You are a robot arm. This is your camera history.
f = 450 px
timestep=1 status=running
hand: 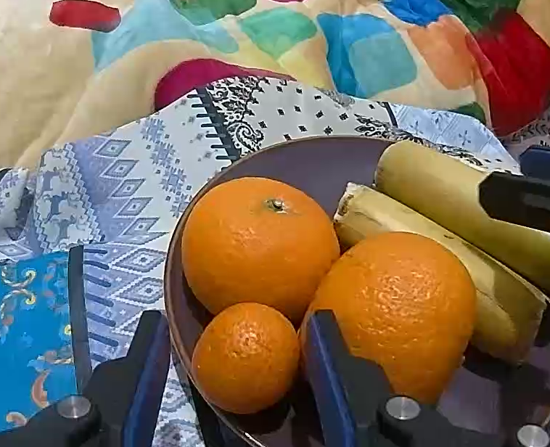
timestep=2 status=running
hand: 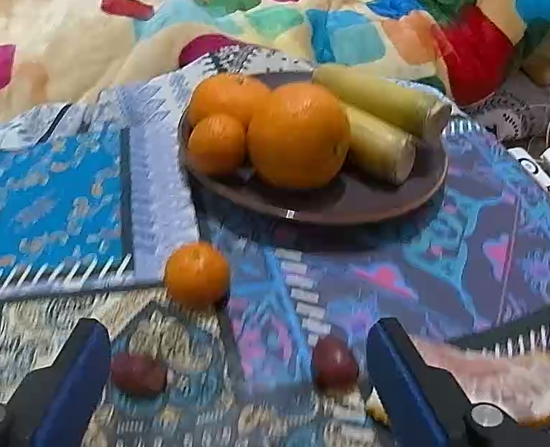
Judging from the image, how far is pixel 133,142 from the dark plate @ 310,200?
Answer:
Approximately 5.7 inches
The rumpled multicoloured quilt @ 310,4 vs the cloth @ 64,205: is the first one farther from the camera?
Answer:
Yes
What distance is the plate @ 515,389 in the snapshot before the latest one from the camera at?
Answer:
Approximately 6.5 inches
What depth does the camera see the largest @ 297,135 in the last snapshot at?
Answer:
Approximately 9.7 inches
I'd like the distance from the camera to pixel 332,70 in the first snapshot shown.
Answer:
Approximately 17.7 inches
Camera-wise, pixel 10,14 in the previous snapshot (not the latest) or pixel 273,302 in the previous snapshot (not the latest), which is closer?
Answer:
Pixel 273,302 in the previous snapshot (not the latest)
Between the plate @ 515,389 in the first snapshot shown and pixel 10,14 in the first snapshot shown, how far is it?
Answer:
Approximately 22.1 inches
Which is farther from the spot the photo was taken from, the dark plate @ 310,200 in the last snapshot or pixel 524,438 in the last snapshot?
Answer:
The dark plate @ 310,200 in the last snapshot
